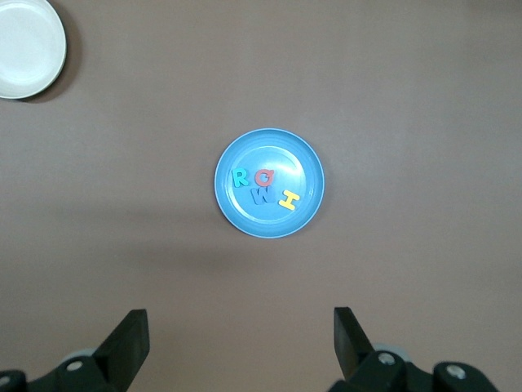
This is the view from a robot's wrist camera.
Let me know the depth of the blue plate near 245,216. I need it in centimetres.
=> ~58.6 centimetres
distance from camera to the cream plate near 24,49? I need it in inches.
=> ~22.8 inches
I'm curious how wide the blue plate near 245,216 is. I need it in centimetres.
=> ~19.9 centimetres
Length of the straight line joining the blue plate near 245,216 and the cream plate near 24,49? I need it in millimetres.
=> ~511 millimetres
